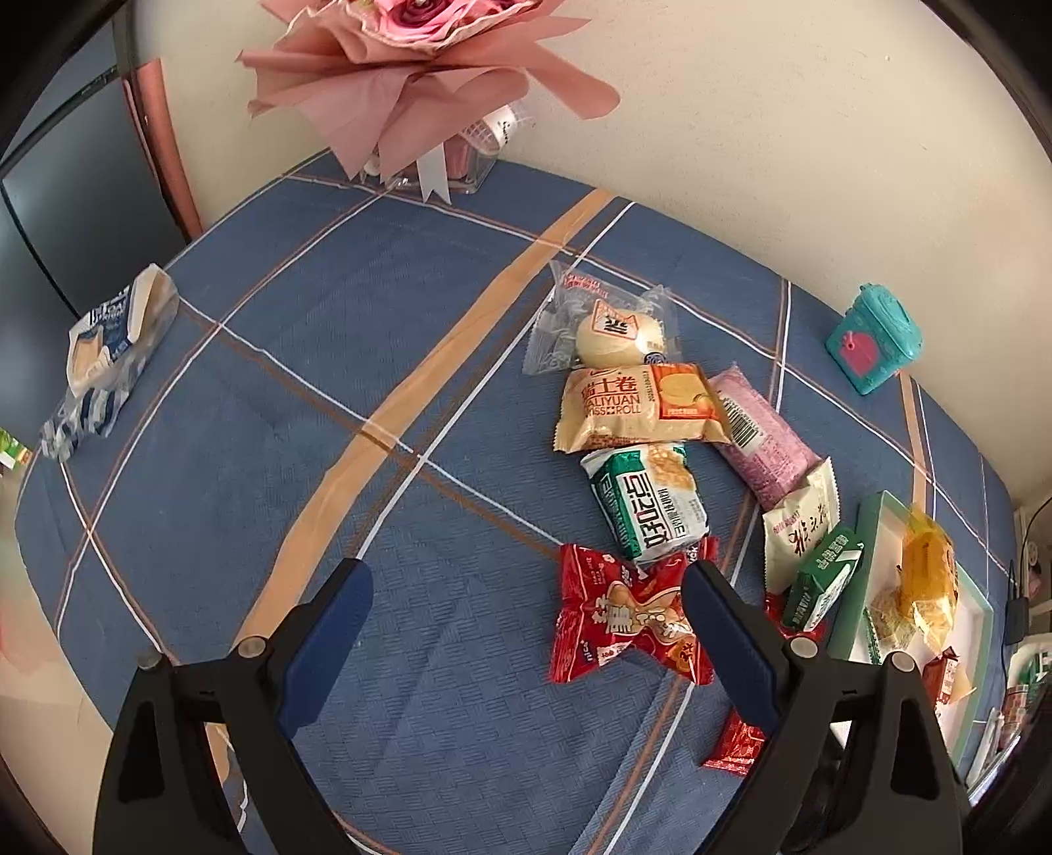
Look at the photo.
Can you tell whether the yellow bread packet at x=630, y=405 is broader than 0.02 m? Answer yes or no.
yes

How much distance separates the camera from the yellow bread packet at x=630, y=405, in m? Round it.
Close to 0.21 m.

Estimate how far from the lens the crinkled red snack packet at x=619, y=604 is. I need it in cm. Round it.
About 17 cm from the camera.

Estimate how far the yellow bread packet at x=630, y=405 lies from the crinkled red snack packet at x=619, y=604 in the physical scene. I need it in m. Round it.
Best guess: 0.10 m.

